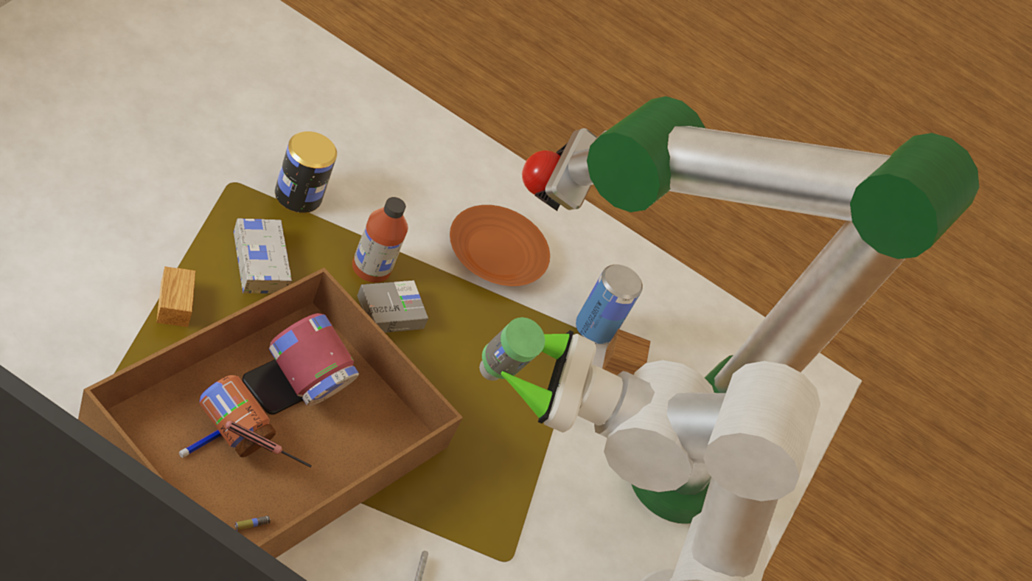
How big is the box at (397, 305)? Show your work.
Actual size ≈ 9.0 cm
Endpoints: (363, 309), (422, 303)
Apparent size = √((422 - 363)² + (309 - 303)²) = 59 px
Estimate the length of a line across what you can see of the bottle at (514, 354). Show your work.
Actual size ≈ 4.8 cm
Endpoints: (496, 336), (525, 365)
Apparent size = √((525 - 496)² + (365 - 336)²) = 41 px
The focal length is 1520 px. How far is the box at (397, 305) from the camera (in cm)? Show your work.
Depth = focal length · actual size / apparent size = 1520 · 9.0 / 59 = 231.9 cm
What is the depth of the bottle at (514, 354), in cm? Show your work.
Depth = focal length · actual size / apparent size = 1520 · 4.8 / 41 = 178.0 cm
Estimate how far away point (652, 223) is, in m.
3.665
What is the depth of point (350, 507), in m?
2.002
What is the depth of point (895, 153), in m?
1.723
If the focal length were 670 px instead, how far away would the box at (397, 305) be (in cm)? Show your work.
Depth = focal length · actual size / apparent size = 670 · 9.0 / 59 = 102.2 cm
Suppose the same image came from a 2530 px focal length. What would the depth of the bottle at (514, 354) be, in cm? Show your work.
Depth = focal length · actual size / apparent size = 2530 · 4.8 / 41 = 296.2 cm
